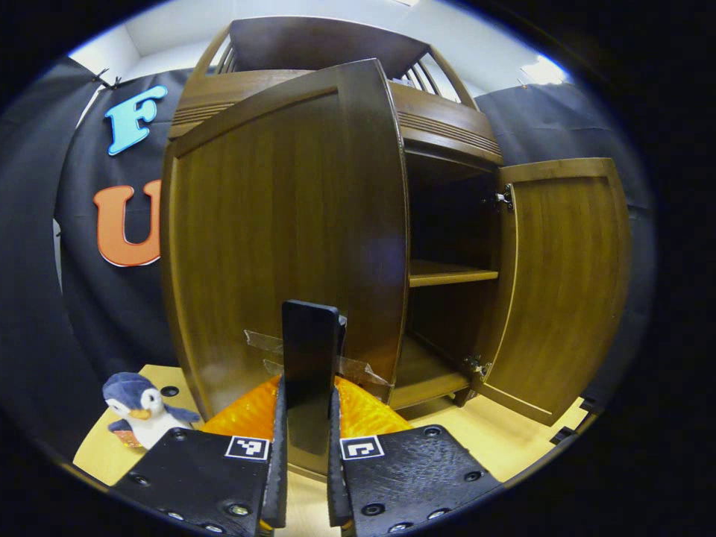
Question: From the viewpoint of this shot, is the point at (159, 266) under 110 centimetres away? (Y/N)
Answer: Y.

Question: Checking: how far is the point at (137, 165) from my camera right now? Give it in cm.
Answer: 42.6 centimetres.

Question: the point at (501, 304) further than 27 centimetres from cam
(Y/N)
Answer: Y.

Question: Compute the depth of the point at (109, 224) in camera coordinates. Give it in cm.
Answer: 39.8 centimetres.

Question: what depth is the point at (434, 312) at
Give it in cm.
Answer: 59.3 centimetres.

Question: The point at (485, 397) — depth? Give it in cm.
Answer: 46.0 centimetres.

Question: From where this photo was taken, how far away is the point at (145, 368)? Give it in cm.
Answer: 43.3 centimetres.

